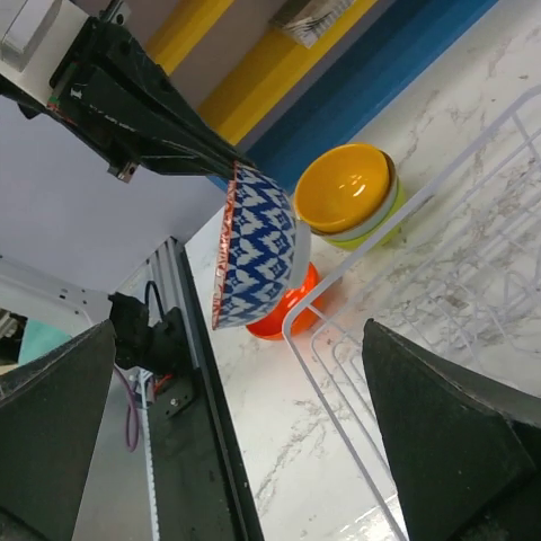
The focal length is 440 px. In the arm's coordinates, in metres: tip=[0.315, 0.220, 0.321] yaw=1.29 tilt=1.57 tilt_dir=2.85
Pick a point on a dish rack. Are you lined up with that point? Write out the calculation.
Dish rack: pixel (491, 281)
Going straight down, the gripper lands at: (504, 503)
Error right in the image ≈ 0.059 m (measured parallel to the ground, though from here the point appears left of the landing spot)
Error up in the image ≈ 0.184 m
Image right, in the arm's axes = (cos(yaw), sin(yaw)) = (cos(1.29), sin(1.29)) = (0.277, 0.961)
Image up, in the arm's axes = (-sin(yaw), cos(yaw)) = (-0.961, 0.277)
Move = error right · image right + error up · image up = 0.059 · (0.277, 0.961) + 0.184 · (-0.961, 0.277) = (-0.160, 0.108) m
Goal = tip + move = (0.315, 0.220) + (-0.160, 0.108) = (0.155, 0.328) m
Length of the move = √((-0.160)² + 0.108²) = 0.193 m
Lined up (within 0.02 m)? 0.193 ≥ 0.02, so no
